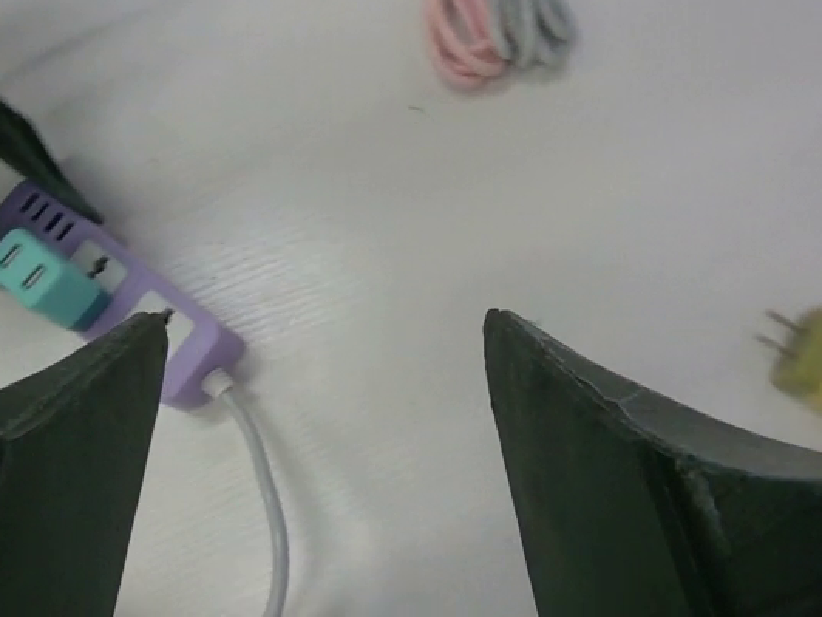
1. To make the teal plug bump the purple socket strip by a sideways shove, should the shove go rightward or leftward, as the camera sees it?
rightward
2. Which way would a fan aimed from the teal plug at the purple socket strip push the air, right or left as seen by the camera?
right
